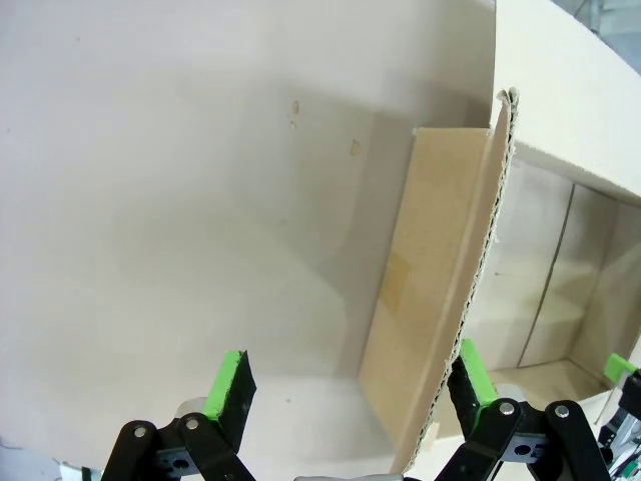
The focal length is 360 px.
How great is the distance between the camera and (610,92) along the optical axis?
0.238 m

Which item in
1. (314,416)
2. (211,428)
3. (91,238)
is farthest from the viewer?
(314,416)

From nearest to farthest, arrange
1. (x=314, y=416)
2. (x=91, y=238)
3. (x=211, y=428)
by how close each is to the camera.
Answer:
(x=211, y=428) → (x=91, y=238) → (x=314, y=416)

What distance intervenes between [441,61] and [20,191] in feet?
1.271

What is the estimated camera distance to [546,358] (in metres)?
0.429

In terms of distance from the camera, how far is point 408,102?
290 mm

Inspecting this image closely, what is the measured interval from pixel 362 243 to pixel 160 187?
0.574 ft

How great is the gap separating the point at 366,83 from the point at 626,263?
1.384 feet

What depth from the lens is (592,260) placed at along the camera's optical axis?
0.402 m

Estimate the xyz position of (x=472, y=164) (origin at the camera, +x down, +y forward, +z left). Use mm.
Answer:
(-49, 203, -92)

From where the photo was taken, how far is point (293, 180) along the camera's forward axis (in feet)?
0.943

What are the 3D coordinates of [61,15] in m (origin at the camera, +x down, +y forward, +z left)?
(-0.191, 0.200, 0.215)

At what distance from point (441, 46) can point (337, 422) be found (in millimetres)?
396

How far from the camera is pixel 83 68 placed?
0.221 meters

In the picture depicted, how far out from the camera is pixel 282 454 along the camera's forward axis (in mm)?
369

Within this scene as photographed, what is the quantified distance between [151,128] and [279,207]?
0.121 meters

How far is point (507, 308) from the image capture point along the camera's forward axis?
1.246 ft

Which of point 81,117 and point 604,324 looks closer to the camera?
point 81,117

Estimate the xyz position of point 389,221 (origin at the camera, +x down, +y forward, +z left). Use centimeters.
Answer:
(-2.1, 31.7, -6.1)

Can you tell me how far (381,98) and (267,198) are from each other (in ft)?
0.413

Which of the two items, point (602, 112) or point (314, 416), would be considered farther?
point (314, 416)

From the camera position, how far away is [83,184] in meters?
0.247

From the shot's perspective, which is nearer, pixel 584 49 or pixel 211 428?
pixel 211 428
